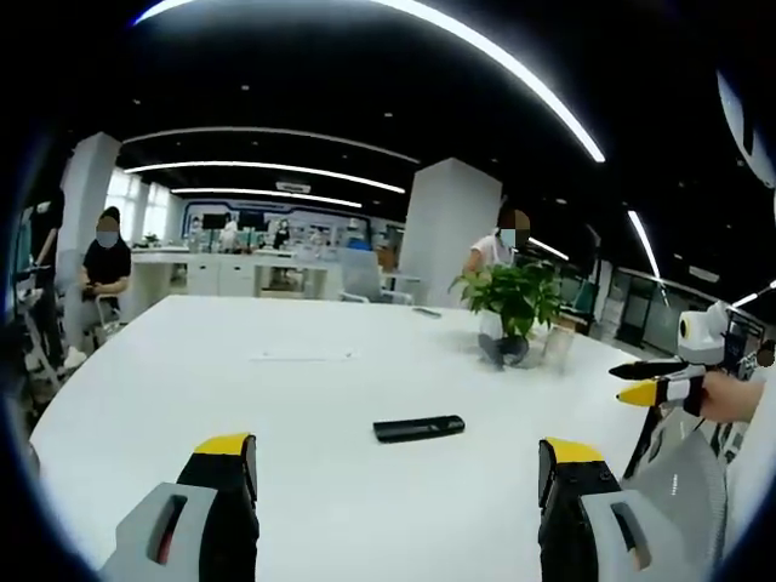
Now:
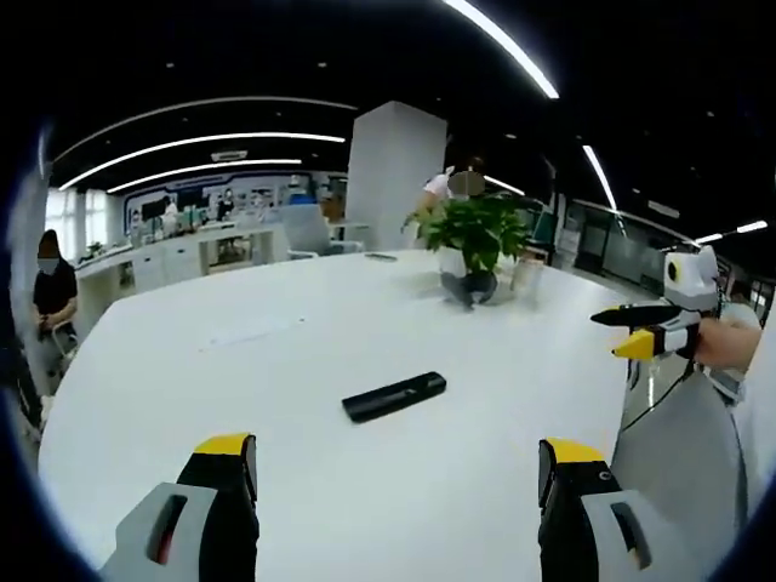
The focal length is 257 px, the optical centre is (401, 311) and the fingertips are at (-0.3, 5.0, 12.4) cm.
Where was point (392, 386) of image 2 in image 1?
[418, 420]
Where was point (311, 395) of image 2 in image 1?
[345, 417]
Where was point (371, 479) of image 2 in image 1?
[385, 489]
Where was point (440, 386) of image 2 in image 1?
[459, 428]
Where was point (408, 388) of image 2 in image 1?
[431, 424]
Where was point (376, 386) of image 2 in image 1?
[404, 418]
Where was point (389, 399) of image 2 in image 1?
[415, 430]
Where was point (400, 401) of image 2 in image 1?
[424, 434]
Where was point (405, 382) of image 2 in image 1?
[430, 419]
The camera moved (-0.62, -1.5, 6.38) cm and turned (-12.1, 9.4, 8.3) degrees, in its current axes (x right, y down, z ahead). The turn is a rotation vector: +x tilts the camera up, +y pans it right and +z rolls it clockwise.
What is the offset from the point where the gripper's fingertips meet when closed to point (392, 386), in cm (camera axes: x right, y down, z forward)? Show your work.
In image 1: (418, 420)
Lens distortion: too large to triangulate
Depth by eye ≈ 34.6 cm
Right of the camera ≈ -1.2 cm
Down from the camera ≈ 10.4 cm
Offset = (right, down, depth) - fingertips = (-1.2, 10.4, 34.6) - (-0.3, 5.0, 12.4) = (-0.9, 5.4, 22.2) cm
Between the fingers? no
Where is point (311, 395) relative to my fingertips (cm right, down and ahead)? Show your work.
In image 1: (345, 417)
Lens distortion: small
Corrected for the turn = (345, 417) rotated by (12.1, -9.4, -8.3) degrees = (316, 371)
Shift in y = 371 - 395 = -24 px
Pixels from centre = 371 - 311 = 60 px
Depth = (focal length * move down - pixels from centre * move ahead) / shift = (257 * (-1.5) - 60 * 6.38) / (-24) = (-385.5 - 382.8) / (-24) = -768.3 / (-24) = 32.0 cm
Right of the camera ≈ -12.2 cm
Down from the camera ≈ 11.4 cm
Offset = (right, down, depth) - fingertips = (-12.2, 11.4, 32.0) - (-0.3, 5.0, 12.4) = (-11.9, 6.4, 19.6) cm
Between the fingers? no
